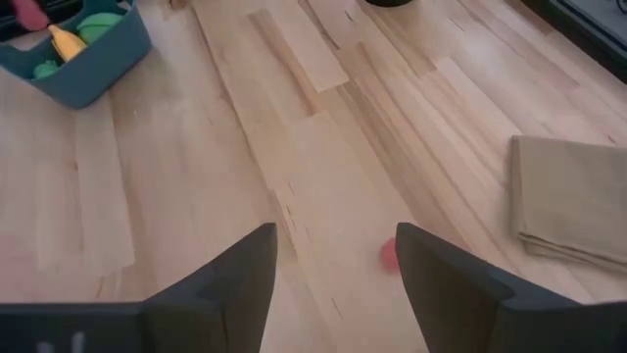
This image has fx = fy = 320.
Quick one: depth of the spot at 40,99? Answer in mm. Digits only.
402

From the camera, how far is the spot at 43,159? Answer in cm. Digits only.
35.8

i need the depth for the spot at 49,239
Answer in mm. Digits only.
311

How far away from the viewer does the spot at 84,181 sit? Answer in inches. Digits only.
13.3

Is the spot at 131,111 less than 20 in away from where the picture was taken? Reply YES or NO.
YES

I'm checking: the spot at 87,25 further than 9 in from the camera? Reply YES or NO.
YES

